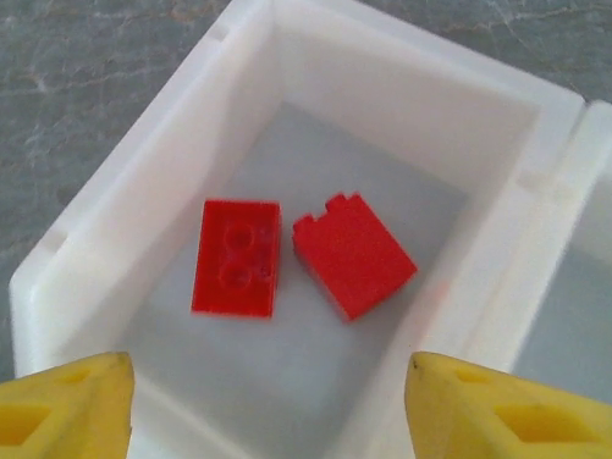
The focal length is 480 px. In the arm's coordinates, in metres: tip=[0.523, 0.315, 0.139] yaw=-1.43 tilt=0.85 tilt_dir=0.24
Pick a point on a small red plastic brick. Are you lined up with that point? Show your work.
Small red plastic brick: at (346, 248)
Spot straight below the gripper: (302, 383)
Gap right in the picture ≈ 0.020 m
Gap up in the picture ≈ 0.048 m
Picture right, in the arm's axes = (cos(yaw), sin(yaw)) = (cos(-1.43), sin(-1.43)) = (0.140, -0.990)
Picture up, in the arm's axes = (-sin(yaw), cos(yaw)) = (0.990, 0.140)
Move = gap right × picture right + gap up × picture up = 0.020 × (0.140, -0.990) + 0.048 × (0.990, 0.140) = (0.050, -0.013) m
New position = tip + move = (0.523, 0.315) + (0.050, -0.013) = (0.573, 0.302) m
Length of the move = √(0.050² + (-0.013)²) = 0.052 m
Lined up (within 0.02 m)? 0.052 ≥ 0.02, so no
